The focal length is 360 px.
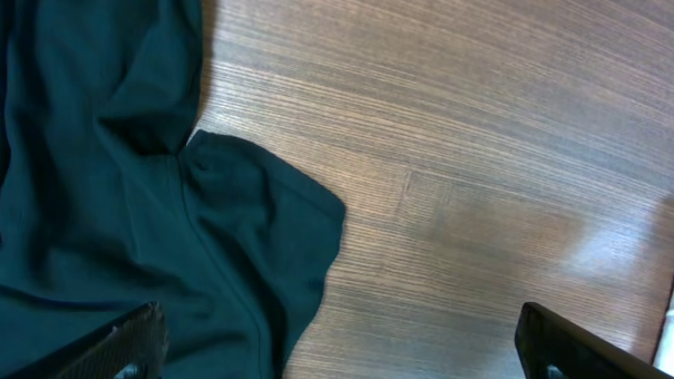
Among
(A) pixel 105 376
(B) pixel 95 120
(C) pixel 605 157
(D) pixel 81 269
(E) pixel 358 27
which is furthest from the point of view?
(C) pixel 605 157

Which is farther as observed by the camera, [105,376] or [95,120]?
[95,120]

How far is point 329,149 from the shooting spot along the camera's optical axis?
268 millimetres

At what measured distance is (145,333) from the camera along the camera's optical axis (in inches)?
3.40

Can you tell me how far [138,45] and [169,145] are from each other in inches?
2.59

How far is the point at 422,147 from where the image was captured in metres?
0.280

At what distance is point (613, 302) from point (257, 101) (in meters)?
0.357

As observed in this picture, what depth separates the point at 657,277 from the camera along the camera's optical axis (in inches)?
12.92

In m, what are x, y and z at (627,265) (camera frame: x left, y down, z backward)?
(-0.267, 0.070, -0.321)

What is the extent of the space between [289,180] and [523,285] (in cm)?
21.8

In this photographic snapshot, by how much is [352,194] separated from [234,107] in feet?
0.345

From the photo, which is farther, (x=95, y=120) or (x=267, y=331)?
(x=267, y=331)

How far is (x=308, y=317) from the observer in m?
0.267

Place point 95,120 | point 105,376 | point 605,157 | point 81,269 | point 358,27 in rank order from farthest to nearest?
point 605,157 > point 358,27 > point 81,269 > point 95,120 > point 105,376

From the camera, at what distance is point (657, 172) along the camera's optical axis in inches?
12.60

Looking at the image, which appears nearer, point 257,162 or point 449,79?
point 257,162

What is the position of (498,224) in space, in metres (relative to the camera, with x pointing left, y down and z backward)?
(-0.134, 0.029, -0.296)

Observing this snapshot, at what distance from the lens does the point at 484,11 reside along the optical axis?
11.08 inches

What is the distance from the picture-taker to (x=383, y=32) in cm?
27.0

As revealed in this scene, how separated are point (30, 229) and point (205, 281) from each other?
10.5 centimetres

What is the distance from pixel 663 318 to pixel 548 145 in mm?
210

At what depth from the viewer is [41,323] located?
23.2 centimetres

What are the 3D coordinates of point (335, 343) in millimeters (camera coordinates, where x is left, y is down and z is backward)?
(1, 120, -279)
